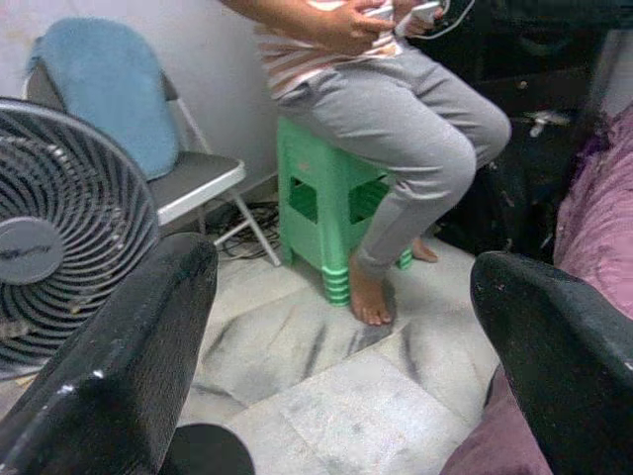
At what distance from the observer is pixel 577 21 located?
981mm

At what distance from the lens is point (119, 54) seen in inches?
43.40

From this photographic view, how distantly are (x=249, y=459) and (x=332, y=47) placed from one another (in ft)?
2.886

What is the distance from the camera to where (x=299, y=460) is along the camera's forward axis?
2.816 ft

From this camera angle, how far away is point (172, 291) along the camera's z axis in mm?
72

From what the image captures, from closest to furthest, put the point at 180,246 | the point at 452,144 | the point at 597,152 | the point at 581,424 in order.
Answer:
1. the point at 581,424
2. the point at 180,246
3. the point at 452,144
4. the point at 597,152

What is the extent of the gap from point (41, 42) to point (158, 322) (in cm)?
128.5

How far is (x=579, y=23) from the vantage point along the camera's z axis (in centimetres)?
98.1

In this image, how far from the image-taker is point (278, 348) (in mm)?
1097

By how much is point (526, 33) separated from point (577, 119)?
0.274 meters

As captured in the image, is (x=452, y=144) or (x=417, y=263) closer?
(x=452, y=144)

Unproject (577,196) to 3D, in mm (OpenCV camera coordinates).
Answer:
(773, -124, 1199)

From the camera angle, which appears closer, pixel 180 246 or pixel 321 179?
pixel 180 246

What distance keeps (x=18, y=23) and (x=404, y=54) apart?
37.80 inches

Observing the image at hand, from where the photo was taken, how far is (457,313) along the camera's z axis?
45.09 inches

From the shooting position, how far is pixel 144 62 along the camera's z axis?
3.788ft

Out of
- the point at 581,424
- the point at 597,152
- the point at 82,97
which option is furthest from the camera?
the point at 597,152

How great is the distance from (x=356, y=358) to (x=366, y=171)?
489 mm

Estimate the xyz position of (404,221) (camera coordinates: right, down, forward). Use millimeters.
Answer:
(186, -36, 878)

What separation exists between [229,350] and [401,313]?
49.0cm

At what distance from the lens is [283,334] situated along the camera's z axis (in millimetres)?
1134

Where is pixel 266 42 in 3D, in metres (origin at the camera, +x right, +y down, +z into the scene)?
(-0.117, -0.447, 0.921)
